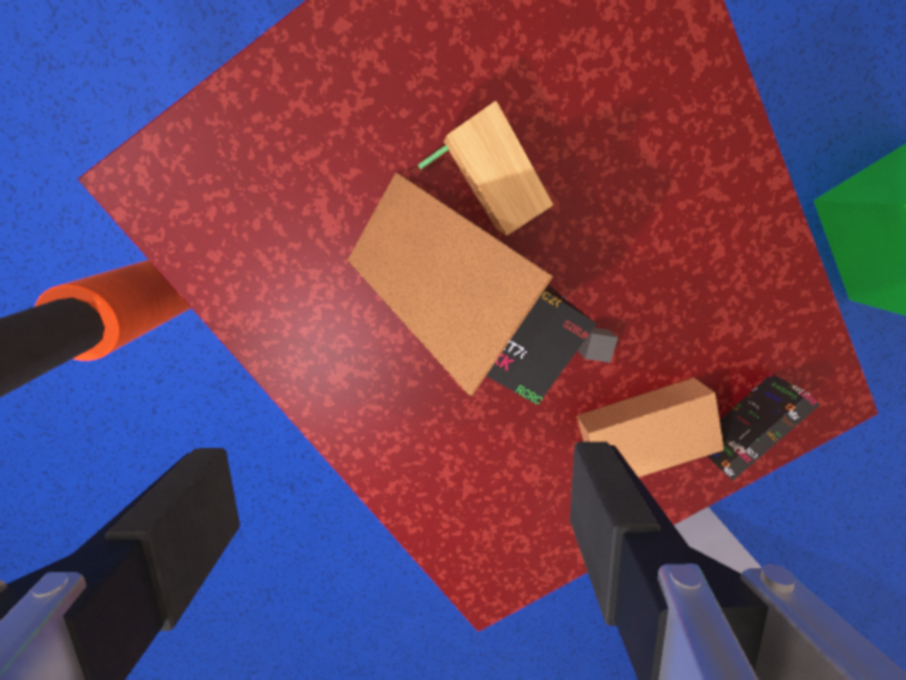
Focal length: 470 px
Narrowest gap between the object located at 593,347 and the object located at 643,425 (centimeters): 7.6
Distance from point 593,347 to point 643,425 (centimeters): 12.1
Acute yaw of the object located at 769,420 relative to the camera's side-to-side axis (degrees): 49
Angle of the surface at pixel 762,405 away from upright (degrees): 0
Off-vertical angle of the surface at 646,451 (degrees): 90
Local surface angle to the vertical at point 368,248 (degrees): 34
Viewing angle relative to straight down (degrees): 19
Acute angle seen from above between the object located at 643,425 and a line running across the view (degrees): 18
